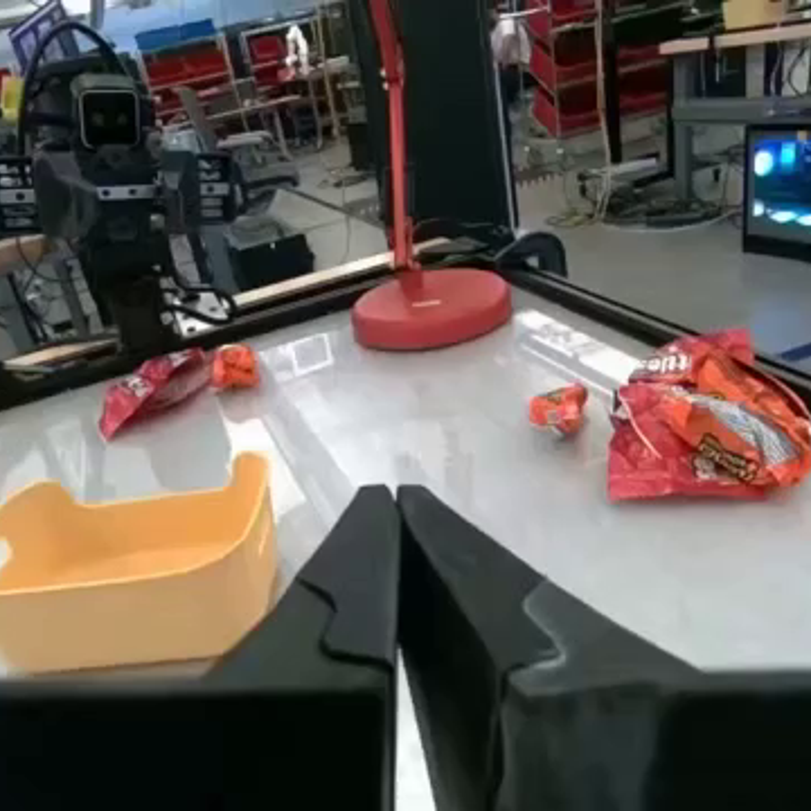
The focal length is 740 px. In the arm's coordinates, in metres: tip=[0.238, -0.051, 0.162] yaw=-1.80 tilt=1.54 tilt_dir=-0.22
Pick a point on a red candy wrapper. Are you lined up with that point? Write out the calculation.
Red candy wrapper: at (715, 429)
Spot straight below the gripper: below the image
Gap right in the image ≈ 0.163 m
Gap up in the image ≈ 0.247 m
Image right, in the arm's axes = (cos(yaw), sin(yaw)) = (cos(-1.80), sin(-1.80)) = (-0.227, -0.974)
Image up, in the arm's axes = (-sin(yaw), cos(yaw)) = (0.974, -0.227)
Move = gap right × image right + gap up × image up = 0.163 × (-0.227, -0.974) + 0.247 × (0.974, -0.227) = (0.204, -0.215) m
New position = tip + move = (0.238, -0.051) + (0.204, -0.215) = (0.442, -0.266) m
Distance to move = √(0.204² + (-0.215)²) = 0.296 m
Lined up (within 0.02 m)? 0.296 ≥ 0.02, so no
